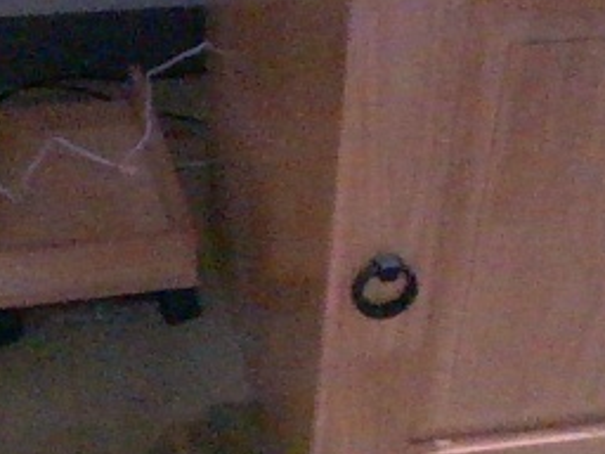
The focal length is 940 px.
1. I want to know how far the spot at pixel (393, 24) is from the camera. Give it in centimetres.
46.5
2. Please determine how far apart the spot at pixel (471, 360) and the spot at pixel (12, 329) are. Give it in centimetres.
55.3
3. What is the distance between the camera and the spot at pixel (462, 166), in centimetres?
51.6
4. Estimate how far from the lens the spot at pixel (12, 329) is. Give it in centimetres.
96.7
